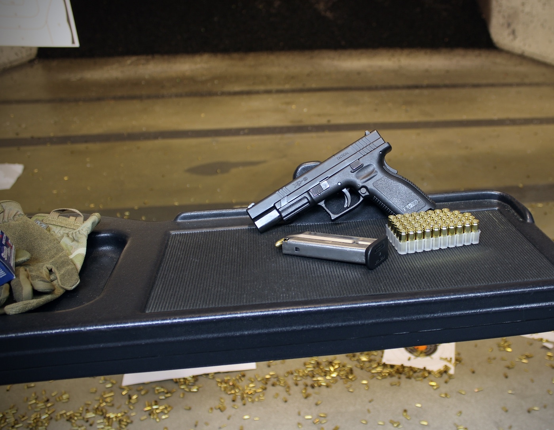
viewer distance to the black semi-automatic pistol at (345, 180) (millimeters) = 992
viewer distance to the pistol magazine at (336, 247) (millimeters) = 921
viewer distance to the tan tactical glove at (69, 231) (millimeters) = 971
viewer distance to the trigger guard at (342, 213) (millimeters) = 1017
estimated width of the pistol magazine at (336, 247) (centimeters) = 3.1
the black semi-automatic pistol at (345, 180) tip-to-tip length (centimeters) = 21.8
